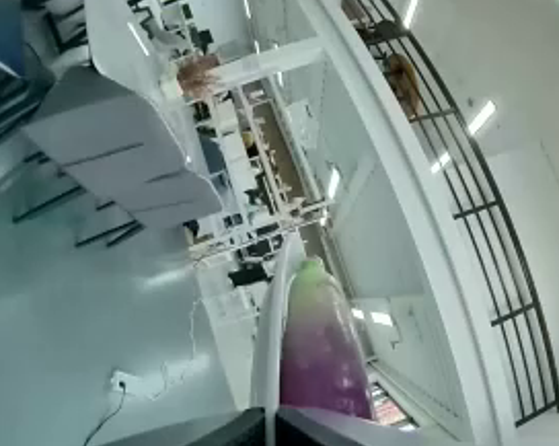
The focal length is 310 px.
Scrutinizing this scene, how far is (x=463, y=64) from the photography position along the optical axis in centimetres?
527.3

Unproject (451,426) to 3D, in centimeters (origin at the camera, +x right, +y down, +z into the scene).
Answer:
(235.9, 267.3, 337.8)

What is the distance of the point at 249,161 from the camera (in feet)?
12.001

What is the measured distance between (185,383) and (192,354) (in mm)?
374

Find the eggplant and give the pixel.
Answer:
(313, 352)

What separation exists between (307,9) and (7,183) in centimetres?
435.5

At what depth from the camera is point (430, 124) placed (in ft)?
12.469

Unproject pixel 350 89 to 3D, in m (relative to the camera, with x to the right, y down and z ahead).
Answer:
(0.852, -1.613, 3.608)

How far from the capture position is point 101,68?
26.15 inches

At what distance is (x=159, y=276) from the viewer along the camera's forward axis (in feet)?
8.010

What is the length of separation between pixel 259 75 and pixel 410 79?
202.2cm

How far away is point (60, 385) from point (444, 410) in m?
4.858

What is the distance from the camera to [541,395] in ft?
9.180

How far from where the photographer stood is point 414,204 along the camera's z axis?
3.221m

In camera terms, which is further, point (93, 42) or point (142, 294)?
point (142, 294)

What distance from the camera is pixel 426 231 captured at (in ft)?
10.317

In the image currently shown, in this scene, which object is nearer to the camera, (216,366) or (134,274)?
(134,274)

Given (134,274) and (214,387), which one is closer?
(134,274)
